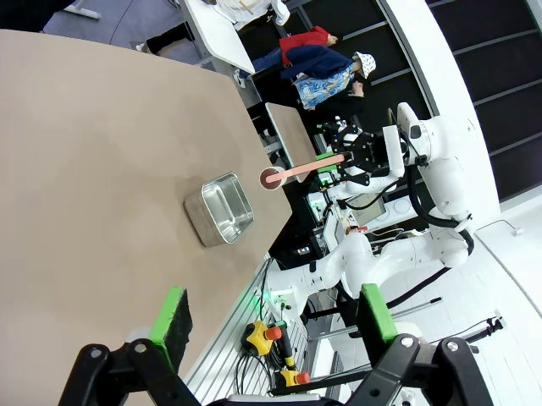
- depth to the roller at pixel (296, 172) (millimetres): 608
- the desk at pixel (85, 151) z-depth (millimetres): 391
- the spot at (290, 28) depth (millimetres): 3989
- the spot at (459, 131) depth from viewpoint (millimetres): 528
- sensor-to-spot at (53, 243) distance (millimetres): 302
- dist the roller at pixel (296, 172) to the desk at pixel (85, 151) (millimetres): 389
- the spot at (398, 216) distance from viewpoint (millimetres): 4396
